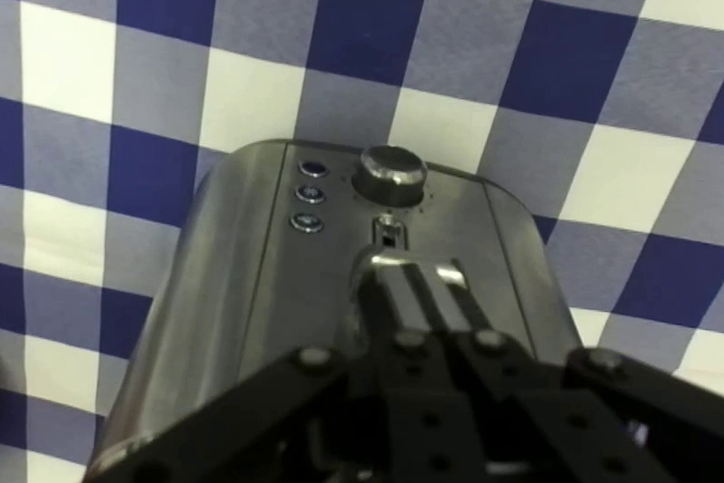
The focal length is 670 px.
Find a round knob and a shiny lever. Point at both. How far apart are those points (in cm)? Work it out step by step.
Round knob: pixel (391, 175), depth: about 23.4 cm
Shiny lever: pixel (389, 225), depth: about 22.7 cm
Gap across the image: about 1.8 cm
Depth gap = 23.4 - 22.7 = 0.7 cm
Straight-line distance = sqrt(gap across the image^2 + depth gap^2) = sqrt(1.8^2 + 0.7^2) = 1.9 cm
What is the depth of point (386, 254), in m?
0.207
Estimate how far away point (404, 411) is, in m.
0.100
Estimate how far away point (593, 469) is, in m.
0.088
